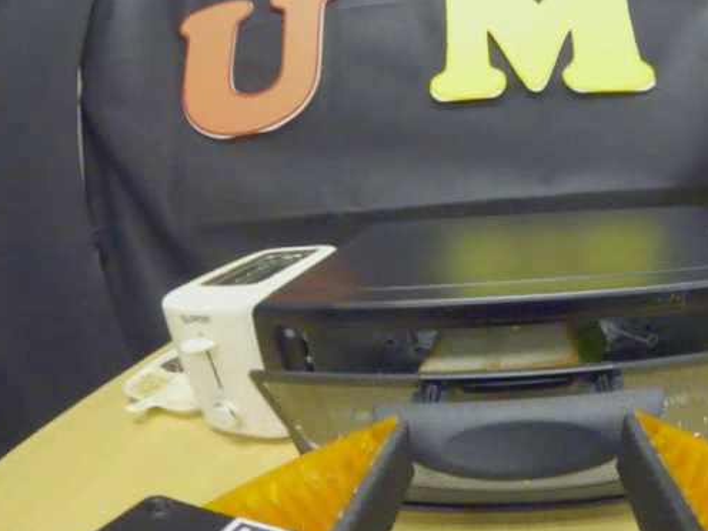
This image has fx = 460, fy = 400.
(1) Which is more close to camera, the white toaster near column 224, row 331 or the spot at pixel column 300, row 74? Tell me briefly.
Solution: That's the white toaster near column 224, row 331.
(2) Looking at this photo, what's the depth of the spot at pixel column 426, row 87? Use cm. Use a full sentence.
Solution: The camera is 66.3 centimetres from the spot at pixel column 426, row 87.
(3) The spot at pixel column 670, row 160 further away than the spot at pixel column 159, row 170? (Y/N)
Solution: N.
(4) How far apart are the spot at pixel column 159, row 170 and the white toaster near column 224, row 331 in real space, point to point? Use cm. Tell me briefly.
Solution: Just about 59.5 centimetres.
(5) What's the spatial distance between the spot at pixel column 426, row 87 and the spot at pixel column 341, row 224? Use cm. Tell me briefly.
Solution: Approximately 27.8 centimetres.
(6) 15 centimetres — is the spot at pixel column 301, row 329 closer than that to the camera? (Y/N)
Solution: N.
